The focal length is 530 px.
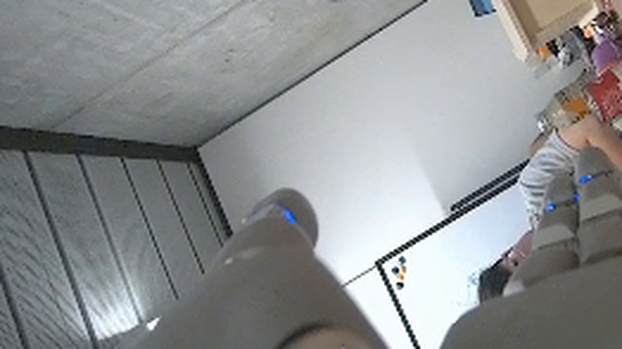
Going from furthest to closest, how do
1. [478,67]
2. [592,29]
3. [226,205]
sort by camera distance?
[226,205] → [478,67] → [592,29]

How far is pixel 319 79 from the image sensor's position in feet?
8.60

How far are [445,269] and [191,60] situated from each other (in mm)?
1187

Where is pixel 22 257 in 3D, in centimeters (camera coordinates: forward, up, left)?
(186.5, -20.9, 78.9)

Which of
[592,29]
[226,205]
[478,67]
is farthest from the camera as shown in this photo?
[226,205]

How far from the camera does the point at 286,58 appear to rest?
239.1 cm

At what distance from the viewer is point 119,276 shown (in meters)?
2.10

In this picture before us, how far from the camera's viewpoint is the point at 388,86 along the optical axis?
247.9cm

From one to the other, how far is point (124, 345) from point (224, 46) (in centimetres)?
98.0

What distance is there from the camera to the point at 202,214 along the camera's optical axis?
2638mm

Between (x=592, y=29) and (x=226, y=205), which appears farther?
(x=226, y=205)

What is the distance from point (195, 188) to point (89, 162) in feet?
1.74

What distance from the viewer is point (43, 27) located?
165.1 cm

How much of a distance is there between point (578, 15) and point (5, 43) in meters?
1.53

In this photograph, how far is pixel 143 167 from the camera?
2.49m

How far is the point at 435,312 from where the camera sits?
202.8 centimetres

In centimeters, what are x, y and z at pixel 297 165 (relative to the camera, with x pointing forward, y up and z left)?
(263.6, 4.8, 3.5)

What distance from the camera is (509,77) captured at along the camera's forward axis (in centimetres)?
225.0

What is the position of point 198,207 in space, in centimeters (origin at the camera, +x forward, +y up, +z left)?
(263.9, -12.6, 46.2)

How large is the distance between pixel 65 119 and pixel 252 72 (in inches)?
26.21

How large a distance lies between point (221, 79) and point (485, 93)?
3.704 ft
